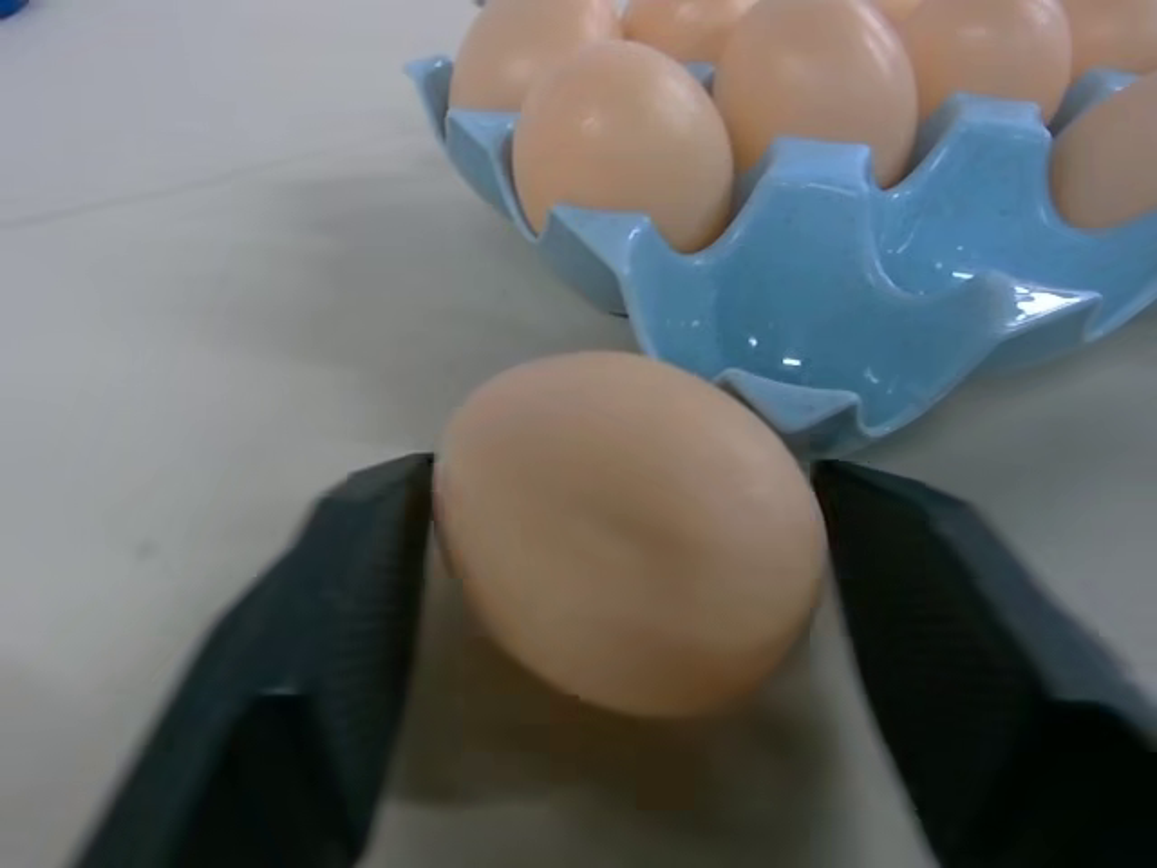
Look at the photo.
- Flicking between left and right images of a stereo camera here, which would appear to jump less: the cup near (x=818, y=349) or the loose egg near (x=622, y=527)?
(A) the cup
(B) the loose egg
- A
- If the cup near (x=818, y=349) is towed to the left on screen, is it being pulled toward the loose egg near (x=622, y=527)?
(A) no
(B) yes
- B
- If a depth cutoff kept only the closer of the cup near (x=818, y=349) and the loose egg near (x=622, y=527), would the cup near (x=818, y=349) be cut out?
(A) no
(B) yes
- B
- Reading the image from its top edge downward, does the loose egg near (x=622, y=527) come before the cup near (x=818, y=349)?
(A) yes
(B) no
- B
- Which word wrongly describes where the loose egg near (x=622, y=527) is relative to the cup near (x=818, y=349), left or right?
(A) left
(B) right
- B
